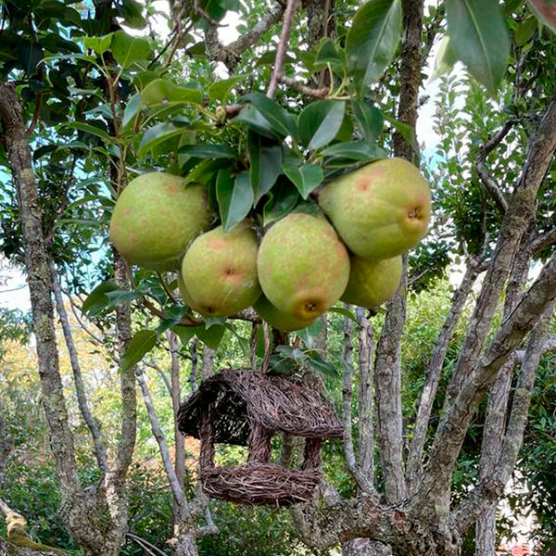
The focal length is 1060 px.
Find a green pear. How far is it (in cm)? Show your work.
Position in the image: (379, 208)
Endpoints: (326, 214), (430, 202)
Size in pixels = sqrt((430 - 326)^2 + (214 - 202)^2) = 105 px
True size: about 8.5 cm
Distance from the camera = focal length * true size / size in pixels = 1060 * 8.5 / 105 = 85.8 cm
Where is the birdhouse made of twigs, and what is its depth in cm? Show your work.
Position in the image: (256, 430)
Endpoints: (185, 400), (319, 463)
Size in pixels = sqrt((319 - 185)^2 + (463 - 400)^2) = 148 px
True size: about 18.8 cm
Distance from the camera = focal length * true size / size in pixels = 1060 * 18.8 / 148 = 134.6 cm
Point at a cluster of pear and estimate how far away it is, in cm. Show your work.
Position in the image: (285, 250)
Endpoints: (116, 247), (424, 233)
Size in pixels = sqrt((424 - 116)^2 + (247 - 233)^2) = 308 px
True size: about 25.5 cm
Distance from the camera = focal length * true size / size in pixels = 1060 * 25.5 / 308 = 87.8 cm
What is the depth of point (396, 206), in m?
0.861
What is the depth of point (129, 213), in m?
0.903
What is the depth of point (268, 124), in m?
0.885
